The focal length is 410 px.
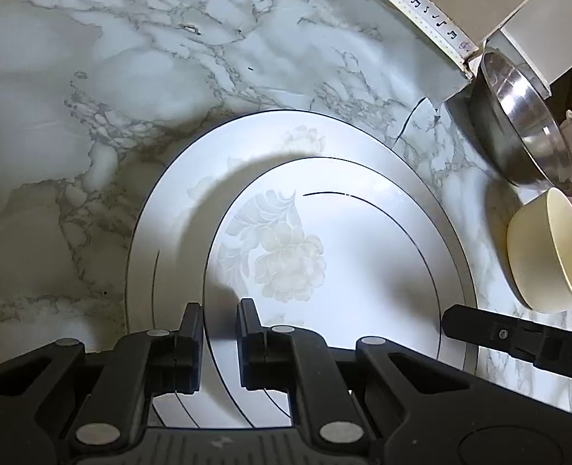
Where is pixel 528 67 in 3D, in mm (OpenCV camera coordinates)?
(355, -222, 482)

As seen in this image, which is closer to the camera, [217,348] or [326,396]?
[326,396]

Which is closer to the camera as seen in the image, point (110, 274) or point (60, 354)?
point (60, 354)

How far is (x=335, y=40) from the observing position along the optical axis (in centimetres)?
33.2

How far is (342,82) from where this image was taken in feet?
1.021

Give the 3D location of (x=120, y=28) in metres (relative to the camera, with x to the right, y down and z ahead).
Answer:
(-0.102, -0.130, 0.226)

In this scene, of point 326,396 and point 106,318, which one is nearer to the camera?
point 326,396

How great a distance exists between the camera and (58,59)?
196mm

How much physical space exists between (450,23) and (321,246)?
9.96 inches

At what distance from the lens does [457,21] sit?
1.015 ft

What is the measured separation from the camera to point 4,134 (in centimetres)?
16.7

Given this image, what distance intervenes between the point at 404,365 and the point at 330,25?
328mm

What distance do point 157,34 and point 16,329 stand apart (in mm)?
198

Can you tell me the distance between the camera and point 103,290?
0.170m

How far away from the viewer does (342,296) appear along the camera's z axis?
0.673 ft

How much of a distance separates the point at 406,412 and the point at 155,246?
0.113 metres

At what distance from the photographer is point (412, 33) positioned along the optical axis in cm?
32.4

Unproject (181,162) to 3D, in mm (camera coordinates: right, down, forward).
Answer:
(-43, -29, 166)

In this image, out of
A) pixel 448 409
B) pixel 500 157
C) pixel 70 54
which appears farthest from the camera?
pixel 500 157

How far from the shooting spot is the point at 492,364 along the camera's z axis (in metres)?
0.287

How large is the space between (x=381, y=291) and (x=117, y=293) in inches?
5.25

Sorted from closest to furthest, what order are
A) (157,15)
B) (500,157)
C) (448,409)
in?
(448,409)
(157,15)
(500,157)

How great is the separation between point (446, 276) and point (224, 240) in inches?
5.37
